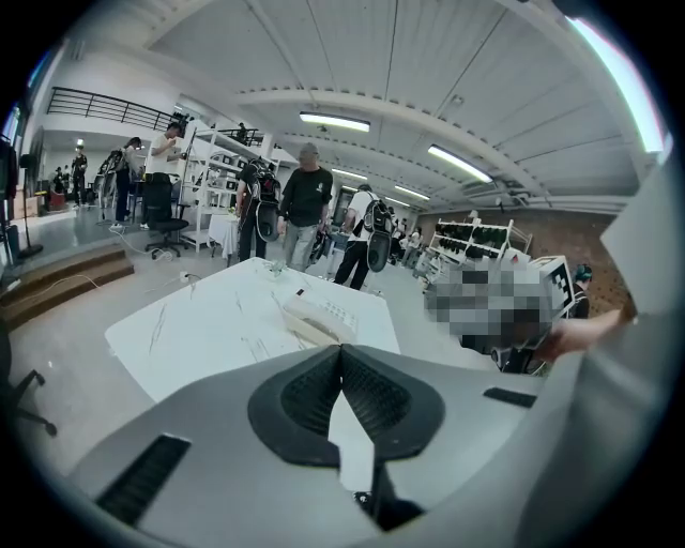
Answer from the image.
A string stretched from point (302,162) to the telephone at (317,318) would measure 1.55 m.
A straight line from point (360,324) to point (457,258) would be 3.81 m long.
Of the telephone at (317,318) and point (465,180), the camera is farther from point (465,180).
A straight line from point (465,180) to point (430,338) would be 3.78 m long.
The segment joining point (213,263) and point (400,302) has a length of 2.94 m.
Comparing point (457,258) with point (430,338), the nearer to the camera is point (430,338).
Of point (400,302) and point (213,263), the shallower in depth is point (213,263).
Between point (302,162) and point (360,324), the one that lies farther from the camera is point (302,162).
